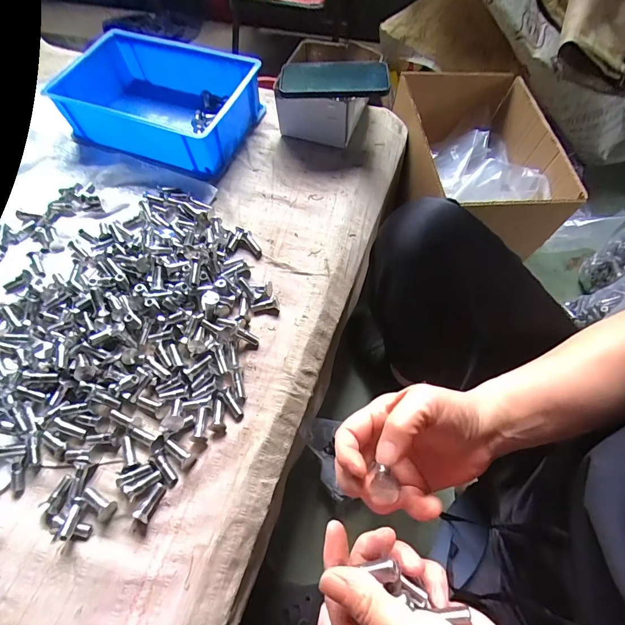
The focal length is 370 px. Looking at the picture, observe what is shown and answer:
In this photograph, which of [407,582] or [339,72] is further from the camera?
[339,72]

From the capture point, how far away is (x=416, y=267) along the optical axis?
38.7 centimetres

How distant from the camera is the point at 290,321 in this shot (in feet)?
1.534

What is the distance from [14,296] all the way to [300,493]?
0.530m

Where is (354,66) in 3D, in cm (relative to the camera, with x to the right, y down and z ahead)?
(6.4, -37.3, 55.8)

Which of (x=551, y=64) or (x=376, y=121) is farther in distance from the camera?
(x=551, y=64)

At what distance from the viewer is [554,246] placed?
819mm

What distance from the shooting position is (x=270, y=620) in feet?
1.793

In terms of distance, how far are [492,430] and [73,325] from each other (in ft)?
1.526

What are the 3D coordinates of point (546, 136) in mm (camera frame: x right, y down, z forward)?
(415, -312, 651)

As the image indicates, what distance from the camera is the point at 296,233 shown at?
1.752 feet

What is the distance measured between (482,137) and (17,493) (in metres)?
0.920

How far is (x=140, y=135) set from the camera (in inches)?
22.82

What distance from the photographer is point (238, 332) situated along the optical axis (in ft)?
1.434

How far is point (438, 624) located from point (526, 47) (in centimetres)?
103.9

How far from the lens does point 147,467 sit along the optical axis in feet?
1.259

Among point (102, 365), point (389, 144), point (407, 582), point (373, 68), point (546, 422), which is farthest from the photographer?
point (389, 144)

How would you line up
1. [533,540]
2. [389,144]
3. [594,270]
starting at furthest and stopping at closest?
[594,270]
[389,144]
[533,540]

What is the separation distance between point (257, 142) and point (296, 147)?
0.067 m

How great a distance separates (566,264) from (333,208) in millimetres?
627

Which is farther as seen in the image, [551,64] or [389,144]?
[551,64]

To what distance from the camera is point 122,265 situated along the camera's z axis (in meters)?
0.487

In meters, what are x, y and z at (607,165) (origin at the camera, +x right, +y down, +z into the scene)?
(0.744, -0.369, 0.925)
